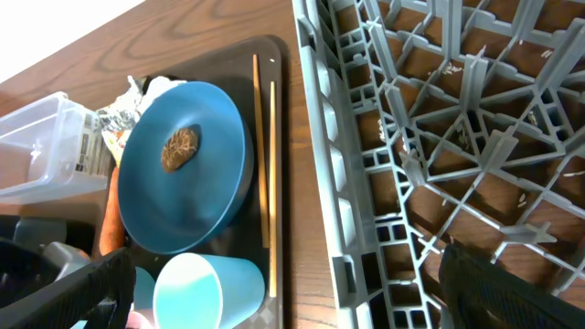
Prompt: What's the planar correction from the current tool axis to the light-blue cup at pixel 226,301? Answer in a sentence.
Response: The sideways and vertical offset from the gripper's axis to the light-blue cup at pixel 226,301 is 0.051 m to the left and 0.126 m down.

Prompt: Say whether the arm needs to shift left or right to align with the brown serving tray at pixel 222,68. Answer in a sentence.
Response: In this image, the brown serving tray at pixel 222,68 sits on the gripper's left.

Prompt: How far ahead of the fingertips is the light-blue cup at pixel 226,301, measured along the gripper's pointing direction? Answer in a sentence.
Response: The gripper's remaining advance to be level with the light-blue cup at pixel 226,301 is 0.096 m.

